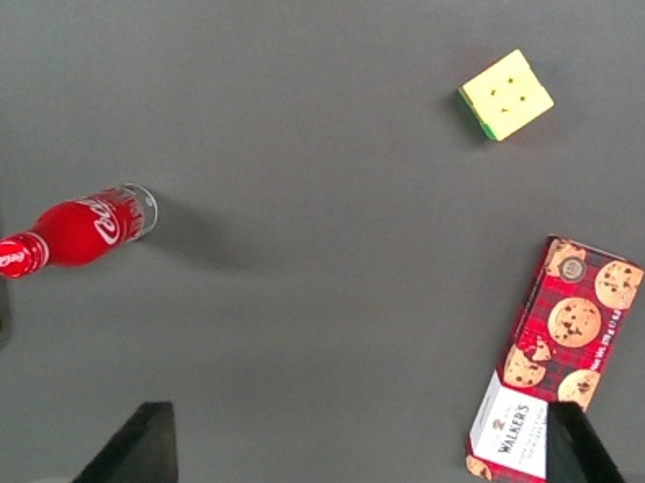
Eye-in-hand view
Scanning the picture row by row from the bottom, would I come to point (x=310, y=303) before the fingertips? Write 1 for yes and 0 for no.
0.
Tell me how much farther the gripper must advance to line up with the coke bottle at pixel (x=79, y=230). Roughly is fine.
The gripper's remaining advance to be level with the coke bottle at pixel (x=79, y=230) is 0.32 m.
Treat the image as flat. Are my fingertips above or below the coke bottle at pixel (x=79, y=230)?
The fingertips appear below the coke bottle at pixel (x=79, y=230) in the image.
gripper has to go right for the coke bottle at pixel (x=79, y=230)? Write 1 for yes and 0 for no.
0
